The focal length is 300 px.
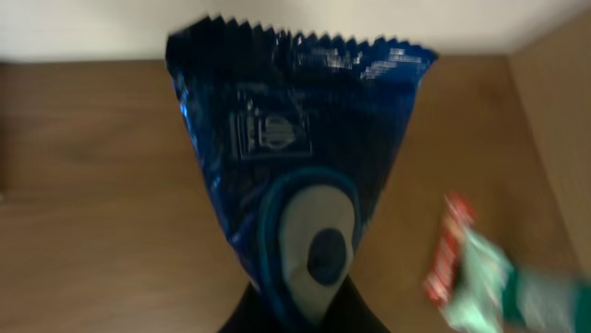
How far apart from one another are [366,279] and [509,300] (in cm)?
22.4

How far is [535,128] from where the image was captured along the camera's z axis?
53.7 cm

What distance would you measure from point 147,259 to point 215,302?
8.6 cm

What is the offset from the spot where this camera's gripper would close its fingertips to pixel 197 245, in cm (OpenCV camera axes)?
(-10.6, 5.5, 23.8)

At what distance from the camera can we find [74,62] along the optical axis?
333mm

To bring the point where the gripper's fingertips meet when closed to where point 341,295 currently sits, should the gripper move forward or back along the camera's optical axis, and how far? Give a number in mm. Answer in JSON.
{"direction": "back", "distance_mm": 28}

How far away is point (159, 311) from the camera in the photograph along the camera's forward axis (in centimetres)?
30.9

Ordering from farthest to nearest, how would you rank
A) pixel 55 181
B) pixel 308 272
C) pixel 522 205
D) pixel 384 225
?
pixel 522 205 > pixel 384 225 > pixel 55 181 > pixel 308 272

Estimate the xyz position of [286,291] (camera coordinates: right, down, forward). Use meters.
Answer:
(-0.001, 0.026, 0.061)

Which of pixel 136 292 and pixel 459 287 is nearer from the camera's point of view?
pixel 136 292

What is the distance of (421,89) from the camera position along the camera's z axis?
1.588 feet

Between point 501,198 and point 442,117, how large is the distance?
16.2cm

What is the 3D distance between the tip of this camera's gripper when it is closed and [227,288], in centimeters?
26.9

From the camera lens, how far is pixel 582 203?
0.485 m

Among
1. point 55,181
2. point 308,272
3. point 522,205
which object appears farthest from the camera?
point 522,205

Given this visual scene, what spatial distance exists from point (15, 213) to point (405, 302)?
0.453 m

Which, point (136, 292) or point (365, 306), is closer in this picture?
point (365, 306)

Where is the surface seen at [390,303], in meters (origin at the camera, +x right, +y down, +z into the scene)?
(0.126, 0.179, 0.386)

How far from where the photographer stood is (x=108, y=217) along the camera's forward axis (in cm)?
31.3

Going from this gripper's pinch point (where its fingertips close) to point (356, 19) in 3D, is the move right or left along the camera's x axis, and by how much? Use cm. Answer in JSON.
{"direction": "right", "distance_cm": 7.7}

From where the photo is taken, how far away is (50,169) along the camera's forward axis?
1.006 ft

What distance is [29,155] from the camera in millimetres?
304

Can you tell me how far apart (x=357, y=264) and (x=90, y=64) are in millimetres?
399

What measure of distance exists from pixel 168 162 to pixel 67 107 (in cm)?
12.0

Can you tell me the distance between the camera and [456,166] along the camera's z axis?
0.471 metres

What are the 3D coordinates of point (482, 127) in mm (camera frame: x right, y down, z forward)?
(324, -65, 508)

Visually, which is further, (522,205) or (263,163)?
(522,205)
